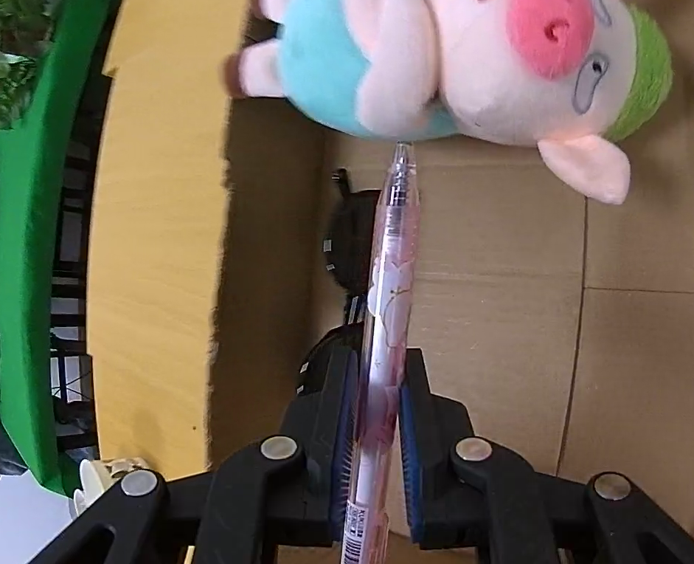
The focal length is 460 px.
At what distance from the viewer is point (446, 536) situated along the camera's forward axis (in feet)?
0.218

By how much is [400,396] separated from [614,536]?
0.058 metres

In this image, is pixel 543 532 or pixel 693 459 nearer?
pixel 543 532

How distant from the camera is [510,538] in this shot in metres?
0.055

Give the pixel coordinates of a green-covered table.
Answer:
(27, 245)

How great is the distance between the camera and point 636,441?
17.1 centimetres

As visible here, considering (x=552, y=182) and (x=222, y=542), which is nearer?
(x=222, y=542)

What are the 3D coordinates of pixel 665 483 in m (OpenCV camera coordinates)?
(0.153, 0.106, 0.167)

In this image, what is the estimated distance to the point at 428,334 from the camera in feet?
0.663

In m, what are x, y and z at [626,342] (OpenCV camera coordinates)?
(0.119, 0.030, 0.168)

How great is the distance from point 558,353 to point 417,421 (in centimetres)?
12.0

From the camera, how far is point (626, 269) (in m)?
0.163

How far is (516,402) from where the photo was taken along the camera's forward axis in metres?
0.191

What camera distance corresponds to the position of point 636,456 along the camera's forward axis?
6.77 inches

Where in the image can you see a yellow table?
(138, 245)

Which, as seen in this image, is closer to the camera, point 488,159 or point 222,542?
point 222,542

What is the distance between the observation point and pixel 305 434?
0.287 feet

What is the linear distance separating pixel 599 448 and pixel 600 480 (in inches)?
5.62

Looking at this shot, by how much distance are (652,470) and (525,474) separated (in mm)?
166
